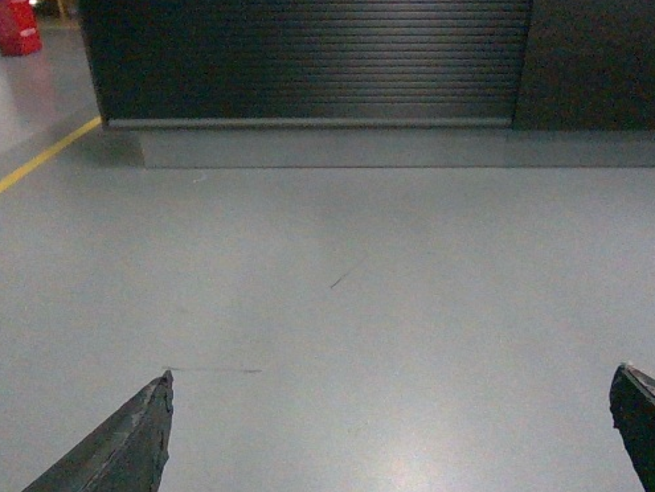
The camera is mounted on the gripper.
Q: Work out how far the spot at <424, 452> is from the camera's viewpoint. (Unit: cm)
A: 78.7 centimetres
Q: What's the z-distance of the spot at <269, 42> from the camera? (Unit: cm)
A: 158.3 centimetres
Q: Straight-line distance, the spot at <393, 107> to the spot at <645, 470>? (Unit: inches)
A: 64.4 inches
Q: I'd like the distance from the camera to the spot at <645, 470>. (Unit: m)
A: 0.083 metres
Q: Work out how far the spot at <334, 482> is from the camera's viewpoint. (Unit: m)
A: 0.748 metres
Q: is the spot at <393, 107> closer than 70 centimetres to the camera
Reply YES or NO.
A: NO
